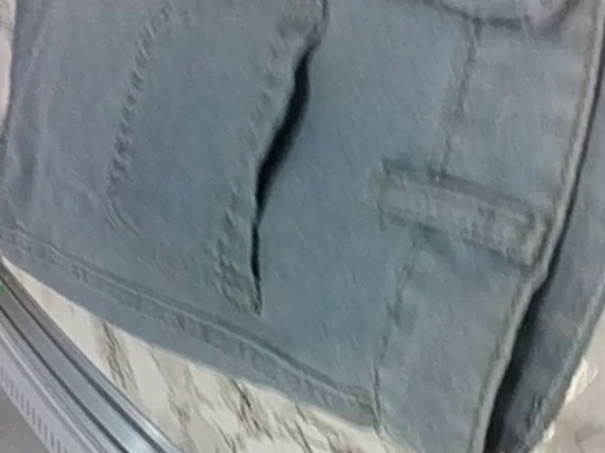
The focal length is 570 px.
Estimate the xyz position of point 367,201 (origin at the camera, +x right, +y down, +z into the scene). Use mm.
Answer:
(21, -8, 181)

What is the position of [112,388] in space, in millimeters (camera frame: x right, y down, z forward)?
(-118, 99, 328)

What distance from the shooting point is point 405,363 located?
0.164m

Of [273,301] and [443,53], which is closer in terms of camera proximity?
[443,53]

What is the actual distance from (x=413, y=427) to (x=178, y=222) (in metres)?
0.140

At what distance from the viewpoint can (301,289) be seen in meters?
0.202

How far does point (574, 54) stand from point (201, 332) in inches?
7.48

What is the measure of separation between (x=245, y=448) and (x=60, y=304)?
18.3 cm

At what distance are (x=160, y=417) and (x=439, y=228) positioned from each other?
209mm

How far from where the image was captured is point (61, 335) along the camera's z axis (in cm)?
36.7

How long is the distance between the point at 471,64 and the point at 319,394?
124mm

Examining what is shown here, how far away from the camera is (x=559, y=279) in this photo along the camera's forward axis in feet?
0.503

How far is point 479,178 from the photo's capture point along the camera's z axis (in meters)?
0.158

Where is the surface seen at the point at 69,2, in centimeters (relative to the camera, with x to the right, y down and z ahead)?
(-14.6, -13.9, 31.5)

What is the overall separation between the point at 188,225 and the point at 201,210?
0.47 inches

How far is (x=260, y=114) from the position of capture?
0.214 meters

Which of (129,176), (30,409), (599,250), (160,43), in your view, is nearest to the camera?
(599,250)

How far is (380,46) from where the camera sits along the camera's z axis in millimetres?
178

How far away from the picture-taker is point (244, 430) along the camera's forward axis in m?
0.256

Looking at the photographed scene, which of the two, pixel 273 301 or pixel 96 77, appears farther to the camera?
pixel 96 77

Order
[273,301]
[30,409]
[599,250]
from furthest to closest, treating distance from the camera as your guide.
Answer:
1. [30,409]
2. [273,301]
3. [599,250]

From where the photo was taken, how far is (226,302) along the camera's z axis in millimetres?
236

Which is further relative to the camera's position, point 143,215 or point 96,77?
point 96,77
